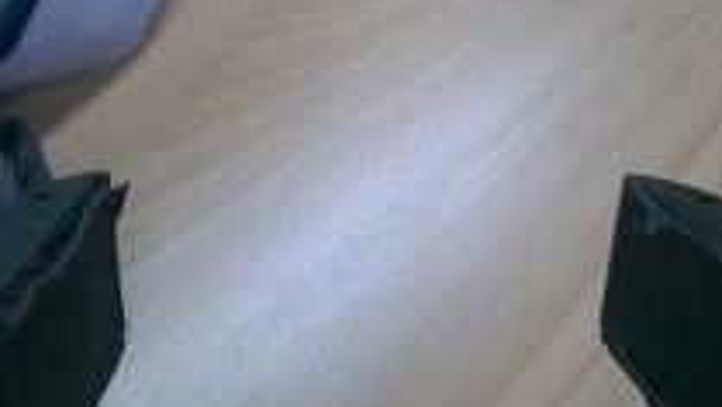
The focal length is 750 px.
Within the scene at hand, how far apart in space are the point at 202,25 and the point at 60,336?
0.133 metres

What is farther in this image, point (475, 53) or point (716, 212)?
point (475, 53)

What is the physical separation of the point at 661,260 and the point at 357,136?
4.01 inches

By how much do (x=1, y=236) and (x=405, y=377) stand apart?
98 mm

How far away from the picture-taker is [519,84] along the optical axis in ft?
0.653

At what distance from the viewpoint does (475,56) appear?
0.202 m

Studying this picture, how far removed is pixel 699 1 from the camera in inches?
8.58

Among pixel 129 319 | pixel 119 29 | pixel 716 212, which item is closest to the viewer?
pixel 716 212

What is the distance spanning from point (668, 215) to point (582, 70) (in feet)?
0.377

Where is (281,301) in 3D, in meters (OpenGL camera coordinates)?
(-0.018, -0.022, -0.166)

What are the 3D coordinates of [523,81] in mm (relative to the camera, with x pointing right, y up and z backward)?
(42, 32, -199)

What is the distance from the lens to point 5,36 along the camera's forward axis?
162 millimetres

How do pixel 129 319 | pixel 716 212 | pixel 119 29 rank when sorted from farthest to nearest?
pixel 119 29 → pixel 129 319 → pixel 716 212

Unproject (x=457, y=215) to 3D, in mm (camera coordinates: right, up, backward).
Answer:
(23, -3, -180)

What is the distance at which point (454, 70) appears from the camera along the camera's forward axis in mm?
199

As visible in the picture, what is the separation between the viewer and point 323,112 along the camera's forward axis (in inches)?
7.48

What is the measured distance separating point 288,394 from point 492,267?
5.5 centimetres

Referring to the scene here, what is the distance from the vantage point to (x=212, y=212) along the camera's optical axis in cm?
17.5

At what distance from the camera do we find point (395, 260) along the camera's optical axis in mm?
173

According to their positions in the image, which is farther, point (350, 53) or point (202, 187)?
point (350, 53)

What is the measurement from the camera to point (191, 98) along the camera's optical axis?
189 millimetres

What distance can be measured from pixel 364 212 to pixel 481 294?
3.3 cm
